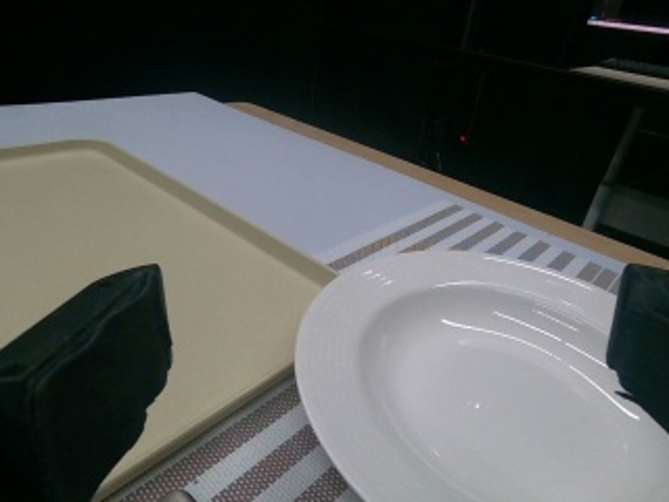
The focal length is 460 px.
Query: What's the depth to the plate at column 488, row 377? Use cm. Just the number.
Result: 23.4
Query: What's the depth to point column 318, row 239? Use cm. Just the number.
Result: 36.4
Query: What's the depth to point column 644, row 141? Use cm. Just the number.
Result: 144.2
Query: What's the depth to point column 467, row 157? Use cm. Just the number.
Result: 188.3
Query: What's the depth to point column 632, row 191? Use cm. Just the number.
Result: 147.4
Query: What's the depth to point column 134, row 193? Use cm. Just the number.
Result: 39.4
